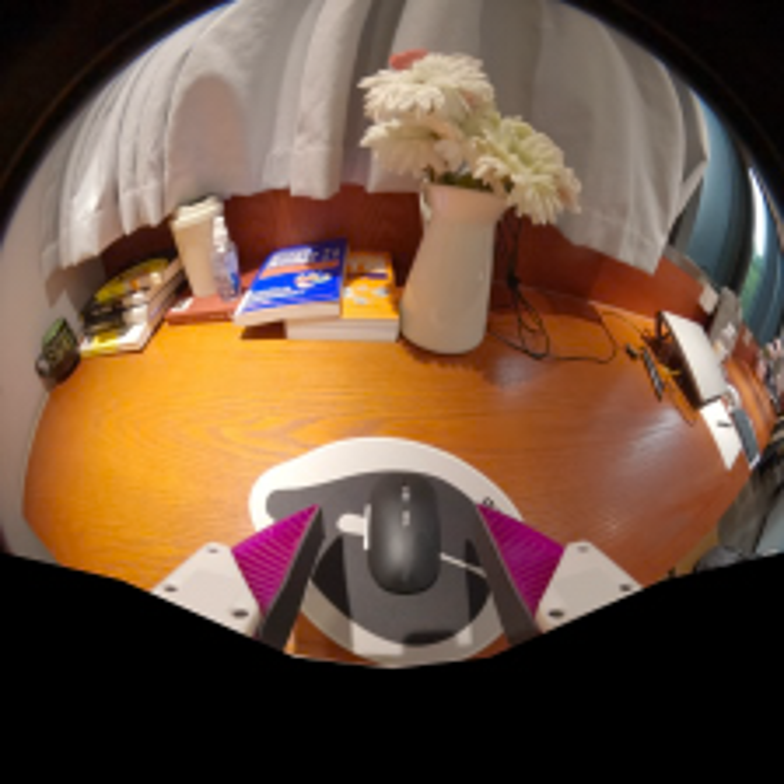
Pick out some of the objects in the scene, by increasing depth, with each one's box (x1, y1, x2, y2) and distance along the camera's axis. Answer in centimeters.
white flower: [472, 119, 581, 224], 18.0 cm
gray mouse pad: [266, 472, 490, 648], 19.7 cm
black computer mouse: [368, 472, 441, 595], 20.9 cm
white flower: [360, 122, 444, 175], 21.9 cm
white paper cup: [172, 196, 224, 298], 31.6 cm
clear plastic bottle: [214, 217, 242, 301], 36.2 cm
white flower vase: [399, 182, 508, 354], 36.3 cm
red book: [164, 270, 259, 326], 39.9 cm
blue book: [231, 238, 346, 326], 39.9 cm
black cable: [486, 214, 620, 364], 49.9 cm

